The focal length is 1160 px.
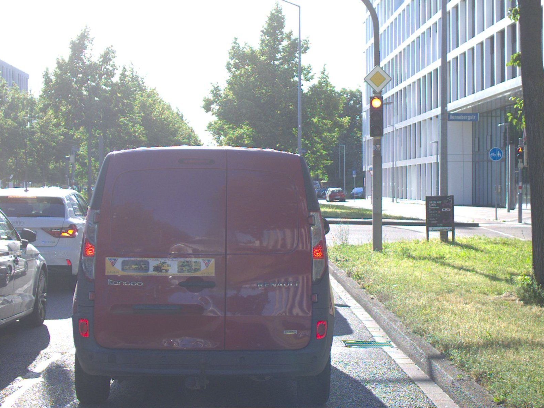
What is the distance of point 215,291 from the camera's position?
7432 mm

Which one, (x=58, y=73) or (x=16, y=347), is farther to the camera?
(x=58, y=73)

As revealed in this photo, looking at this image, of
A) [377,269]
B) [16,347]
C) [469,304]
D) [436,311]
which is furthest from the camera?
[377,269]

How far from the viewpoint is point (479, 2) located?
7299cm

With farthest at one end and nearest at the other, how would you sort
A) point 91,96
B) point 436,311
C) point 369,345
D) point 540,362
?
point 91,96 → point 436,311 → point 369,345 → point 540,362

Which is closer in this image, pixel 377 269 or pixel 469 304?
pixel 469 304

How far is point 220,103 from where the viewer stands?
69.5 meters

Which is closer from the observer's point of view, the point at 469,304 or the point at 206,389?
the point at 206,389

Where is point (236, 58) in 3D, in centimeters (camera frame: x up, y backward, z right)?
(868, -6983, -212)

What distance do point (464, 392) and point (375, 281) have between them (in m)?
8.25

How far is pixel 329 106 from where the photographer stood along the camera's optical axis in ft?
218

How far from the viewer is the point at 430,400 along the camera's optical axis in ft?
28.1

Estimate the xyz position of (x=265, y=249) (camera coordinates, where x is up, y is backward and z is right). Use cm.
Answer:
(-29, -750, -4)

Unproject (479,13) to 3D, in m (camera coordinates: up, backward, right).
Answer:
(11.83, -72.97, 12.97)

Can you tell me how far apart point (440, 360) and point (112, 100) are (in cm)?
5919

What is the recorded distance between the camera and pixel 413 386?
909 centimetres

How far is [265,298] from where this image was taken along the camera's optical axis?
24.6 feet

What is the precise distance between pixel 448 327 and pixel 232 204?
4.62 meters

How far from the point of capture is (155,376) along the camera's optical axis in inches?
293

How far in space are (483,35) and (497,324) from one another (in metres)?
63.6

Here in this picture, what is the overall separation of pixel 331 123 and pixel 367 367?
59.2 metres

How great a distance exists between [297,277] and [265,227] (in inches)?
15.4

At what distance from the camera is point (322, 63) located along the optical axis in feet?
228
